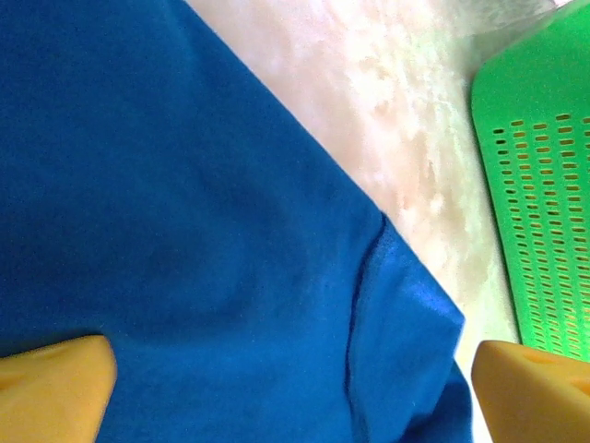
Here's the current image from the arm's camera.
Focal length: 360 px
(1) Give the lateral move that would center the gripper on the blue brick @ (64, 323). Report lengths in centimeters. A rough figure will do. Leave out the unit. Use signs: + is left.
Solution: blue brick not found
